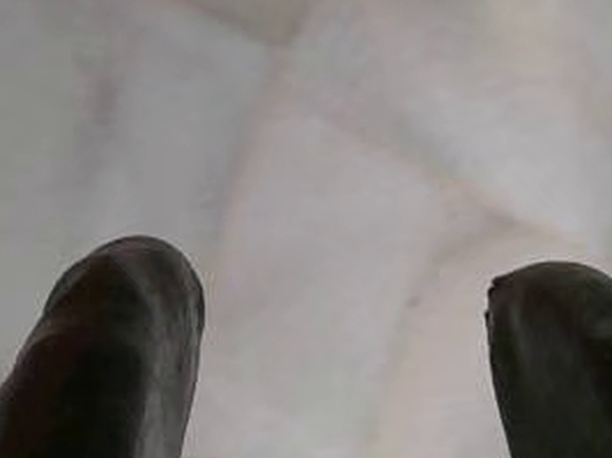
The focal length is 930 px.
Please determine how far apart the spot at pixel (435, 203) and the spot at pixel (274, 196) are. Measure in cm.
11.9
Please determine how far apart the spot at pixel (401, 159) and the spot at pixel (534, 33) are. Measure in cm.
13.8
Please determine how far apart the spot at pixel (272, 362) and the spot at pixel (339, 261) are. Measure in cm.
8.8
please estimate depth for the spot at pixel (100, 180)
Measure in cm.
67.4
